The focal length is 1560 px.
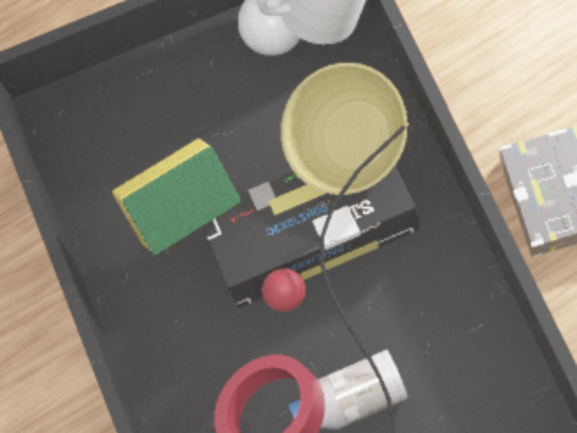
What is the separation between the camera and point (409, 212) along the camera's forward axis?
1.470m

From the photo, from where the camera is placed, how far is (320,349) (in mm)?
1487

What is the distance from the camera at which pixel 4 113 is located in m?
1.536

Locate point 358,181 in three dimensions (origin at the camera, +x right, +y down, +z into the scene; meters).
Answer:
(0.066, -0.033, 1.480)

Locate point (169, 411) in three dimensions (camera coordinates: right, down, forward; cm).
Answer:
(-11.2, 18.4, 148.4)

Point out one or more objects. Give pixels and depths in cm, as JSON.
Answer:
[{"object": "bowl", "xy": [342, 127], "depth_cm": 150.5}, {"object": "ball", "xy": [283, 290], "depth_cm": 144.0}, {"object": "mug", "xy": [316, 0], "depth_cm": 148.4}]

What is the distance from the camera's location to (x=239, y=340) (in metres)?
1.501

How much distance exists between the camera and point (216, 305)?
1516 mm

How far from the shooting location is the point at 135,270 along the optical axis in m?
1.539

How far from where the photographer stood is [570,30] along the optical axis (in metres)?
1.578

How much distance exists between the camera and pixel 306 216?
148.3 cm
